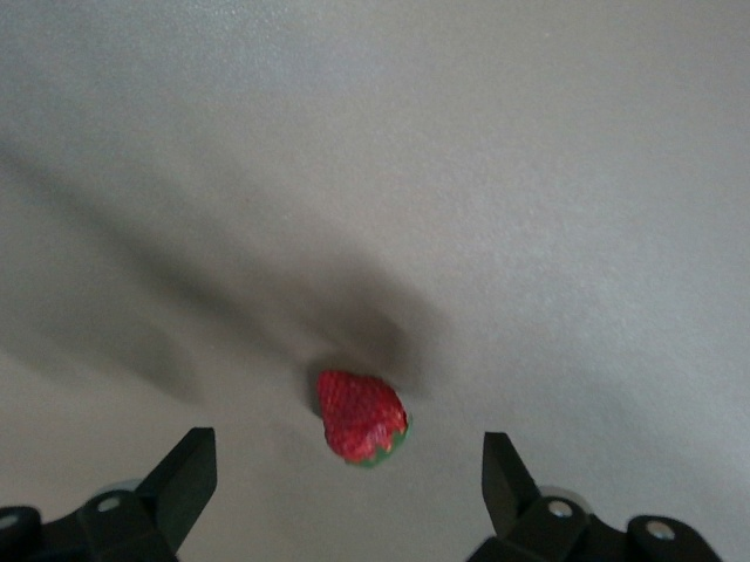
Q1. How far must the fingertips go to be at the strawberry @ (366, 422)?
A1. 1.5 cm.

